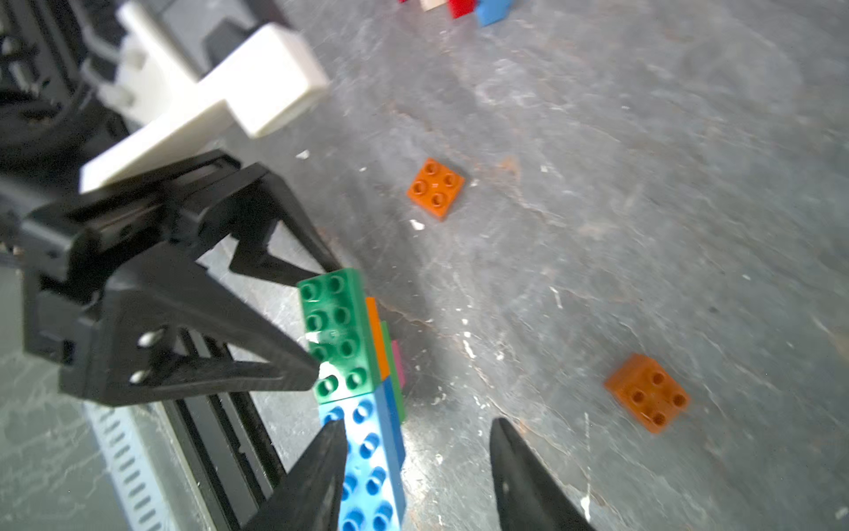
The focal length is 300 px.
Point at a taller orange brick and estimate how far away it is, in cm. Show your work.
Location: (648, 393)
Opposite edges: (628, 411), (667, 373)
Size in the image = sqrt((667 - 628)^2 + (411 - 373)^2) = 54 px
True size: about 3.2 cm
Depth = focal length * true size / size in the image = 300 * 3.2 / 54 = 17.8 cm
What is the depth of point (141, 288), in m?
0.09
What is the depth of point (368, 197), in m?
0.25
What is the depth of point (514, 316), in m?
0.22
